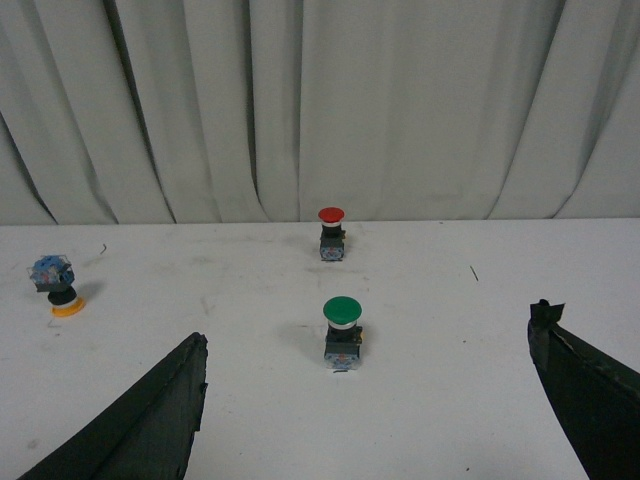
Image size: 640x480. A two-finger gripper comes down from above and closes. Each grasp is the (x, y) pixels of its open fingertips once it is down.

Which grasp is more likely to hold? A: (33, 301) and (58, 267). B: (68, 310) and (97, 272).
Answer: A

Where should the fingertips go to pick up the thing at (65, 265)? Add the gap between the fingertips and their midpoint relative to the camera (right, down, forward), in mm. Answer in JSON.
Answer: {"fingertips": [[21, 295], [89, 271]], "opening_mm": 78, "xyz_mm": [-335, 49, 502]}

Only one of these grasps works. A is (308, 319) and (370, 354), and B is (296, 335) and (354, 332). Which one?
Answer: A

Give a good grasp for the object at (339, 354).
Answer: [[314, 330], [371, 330]]

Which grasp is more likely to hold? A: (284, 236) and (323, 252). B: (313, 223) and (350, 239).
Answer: B

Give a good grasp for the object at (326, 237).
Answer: [[312, 231], [351, 230]]

